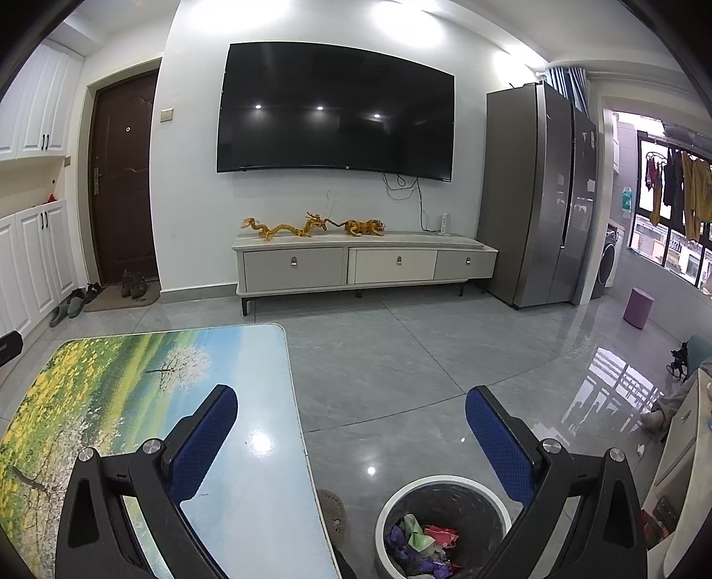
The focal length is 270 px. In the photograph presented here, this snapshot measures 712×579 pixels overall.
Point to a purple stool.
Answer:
(636, 307)

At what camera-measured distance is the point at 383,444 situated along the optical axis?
2.620 feet

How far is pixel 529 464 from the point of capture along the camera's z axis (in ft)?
0.198

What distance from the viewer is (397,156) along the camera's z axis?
5.115 feet

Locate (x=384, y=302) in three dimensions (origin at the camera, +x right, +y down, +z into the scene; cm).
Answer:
(20.9, -5.4, 177.9)

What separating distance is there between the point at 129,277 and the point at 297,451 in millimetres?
2234

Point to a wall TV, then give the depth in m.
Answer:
(333, 108), 1.305 m

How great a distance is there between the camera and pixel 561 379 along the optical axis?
1076 mm

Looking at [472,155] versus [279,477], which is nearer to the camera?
[279,477]

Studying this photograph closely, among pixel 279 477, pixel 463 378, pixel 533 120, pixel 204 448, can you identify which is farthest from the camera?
pixel 533 120

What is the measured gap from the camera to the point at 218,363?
1.325 feet

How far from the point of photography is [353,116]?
1359 millimetres

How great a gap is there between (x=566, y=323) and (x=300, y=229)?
6.833 feet

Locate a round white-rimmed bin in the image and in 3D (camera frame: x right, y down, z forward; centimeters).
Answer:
[443, 521], at (20.6, 47.4, 45.7)

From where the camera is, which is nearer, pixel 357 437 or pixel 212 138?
pixel 357 437

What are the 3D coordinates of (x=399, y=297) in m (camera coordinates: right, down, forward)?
(0.324, -0.087, 1.860)

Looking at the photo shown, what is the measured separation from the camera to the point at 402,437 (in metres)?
0.827

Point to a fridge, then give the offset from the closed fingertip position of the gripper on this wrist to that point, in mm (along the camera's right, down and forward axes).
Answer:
(533, 196), offset (1230, -813, 1317)

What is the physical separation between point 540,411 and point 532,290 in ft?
3.810

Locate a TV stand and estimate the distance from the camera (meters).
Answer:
(364, 263), 1.594 meters

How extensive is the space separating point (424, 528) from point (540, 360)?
3.895 ft

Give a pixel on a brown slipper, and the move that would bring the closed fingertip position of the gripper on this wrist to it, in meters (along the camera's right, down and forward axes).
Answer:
(333,511), offset (-0.044, 0.446, 0.399)

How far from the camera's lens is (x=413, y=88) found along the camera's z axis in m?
1.346
